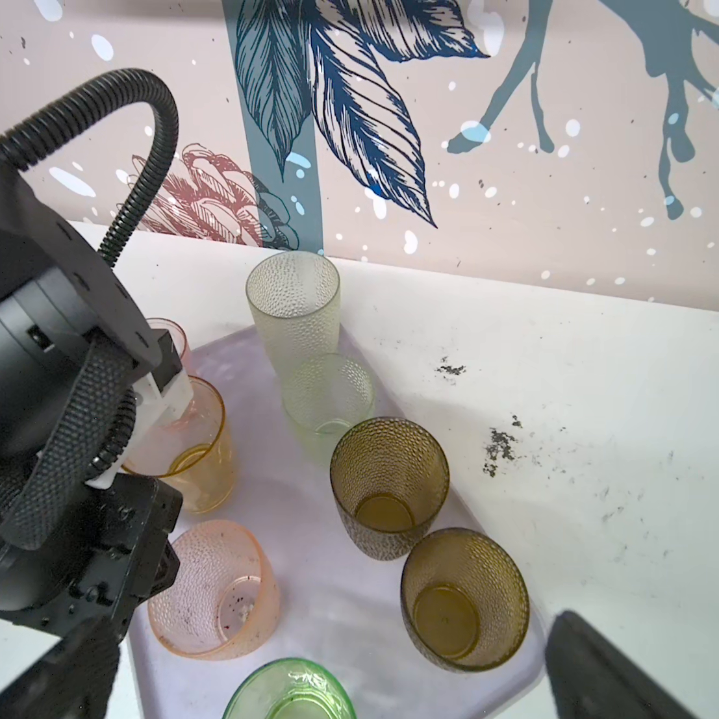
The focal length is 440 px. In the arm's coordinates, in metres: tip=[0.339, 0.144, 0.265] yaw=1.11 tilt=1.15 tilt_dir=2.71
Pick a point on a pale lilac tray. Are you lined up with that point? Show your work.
Pale lilac tray: at (419, 705)
Going straight down, the gripper lands at: (350, 707)
Offset right in the picture ≈ 0.044 m
Offset up in the picture ≈ 0.005 m
Picture right, in the arm's axes = (cos(yaw), sin(yaw)) = (cos(1.11), sin(1.11)) = (0.445, 0.896)
Picture up, in the arm's axes = (-sin(yaw), cos(yaw)) = (-0.896, 0.445)
Move = offset right × picture right + offset up × picture up = 0.044 × (0.445, 0.896) + 0.005 × (-0.896, 0.445) = (0.015, 0.042) m
New position = tip + move = (0.339, 0.144) + (0.015, 0.042) = (0.354, 0.186) m
Length of the move = √(0.015² + 0.042²) = 0.045 m
Lined up (within 0.02 m)? 0.045 ≥ 0.02, so no
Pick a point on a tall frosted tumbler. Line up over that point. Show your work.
Tall frosted tumbler: at (293, 280)
Going straight down, the gripper lands at: (350, 707)
Offset right in the picture ≈ -0.040 m
Offset up in the picture ≈ 0.302 m
Picture right, in the arm's axes = (cos(yaw), sin(yaw)) = (cos(1.11), sin(1.11)) = (0.445, 0.896)
Picture up, in the arm's axes = (-sin(yaw), cos(yaw)) = (-0.896, 0.445)
Move = offset right × picture right + offset up × picture up = -0.040 × (0.445, 0.896) + 0.302 × (-0.896, 0.445) = (-0.288, 0.099) m
New position = tip + move = (0.339, 0.144) + (-0.288, 0.099) = (0.051, 0.243) m
Length of the move = √((-0.288)² + 0.099²) = 0.305 m
Lined up to begin with (within 0.02 m)? 0.305 ≥ 0.02, so no
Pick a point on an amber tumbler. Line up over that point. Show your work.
Amber tumbler: at (388, 464)
Going straight down, the gripper lands at: (350, 707)
Offset right in the picture ≈ 0.035 m
Offset up in the picture ≈ 0.148 m
Picture right, in the arm's axes = (cos(yaw), sin(yaw)) = (cos(1.11), sin(1.11)) = (0.445, 0.896)
Picture up, in the arm's axes = (-sin(yaw), cos(yaw)) = (-0.896, 0.445)
Move = offset right × picture right + offset up × picture up = 0.035 × (0.445, 0.896) + 0.148 × (-0.896, 0.445) = (-0.117, 0.097) m
New position = tip + move = (0.339, 0.144) + (-0.117, 0.097) = (0.222, 0.241) m
Length of the move = √((-0.117)² + 0.097²) = 0.152 m
Lined up to begin with (within 0.02 m)? 0.152 ≥ 0.02, so no
